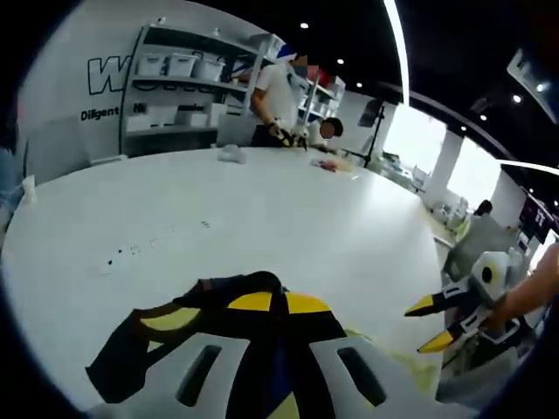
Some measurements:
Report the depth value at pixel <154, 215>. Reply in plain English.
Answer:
That's 13.8 in.
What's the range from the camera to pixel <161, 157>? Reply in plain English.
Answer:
The depth is 26.0 in.
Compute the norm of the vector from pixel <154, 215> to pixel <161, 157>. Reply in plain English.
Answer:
18.0 in
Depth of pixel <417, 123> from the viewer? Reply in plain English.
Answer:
I'd say 155.5 in.
